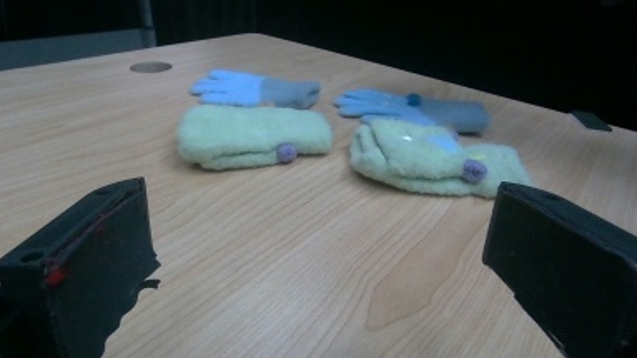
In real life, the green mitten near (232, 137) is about 10.9 centimeters long.
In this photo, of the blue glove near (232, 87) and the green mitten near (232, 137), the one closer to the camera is the green mitten.
